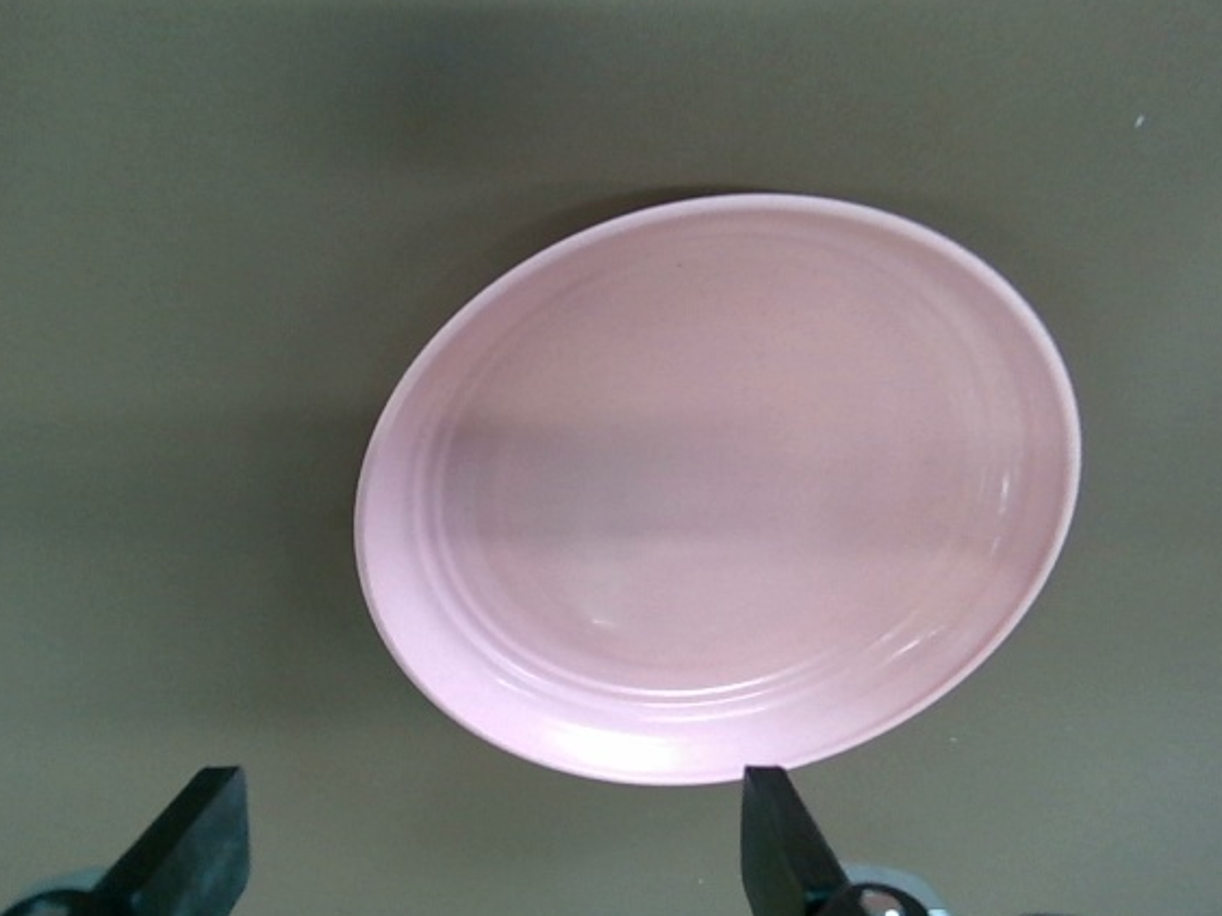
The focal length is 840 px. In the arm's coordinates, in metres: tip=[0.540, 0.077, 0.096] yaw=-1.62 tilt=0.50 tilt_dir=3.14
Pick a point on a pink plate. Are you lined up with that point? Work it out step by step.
Pink plate: pixel (719, 489)
Where the gripper would land: (502, 497)
Offset right in the picture ~ 0.064 m
Offset up in the picture ~ -0.003 m
Picture right, in the arm's axes = (cos(yaw), sin(yaw)) = (cos(-1.62), sin(-1.62)) = (-0.049, -0.999)
Picture up, in the arm's axes = (-sin(yaw), cos(yaw)) = (0.999, -0.049)
Move = offset right * picture right + offset up * picture up = 0.064 * (-0.049, -0.999) + (-0.003) * (0.999, -0.049) = (-0.006, -0.064) m
Target = tip + move = (0.540, 0.077) + (-0.006, -0.064) = (0.534, 0.013) m
Length of the move = sqrt((-0.006)**2 + (-0.064)**2) = 0.064 m
Lined up (within 0.02 m)? 0.064 >= 0.02, so no
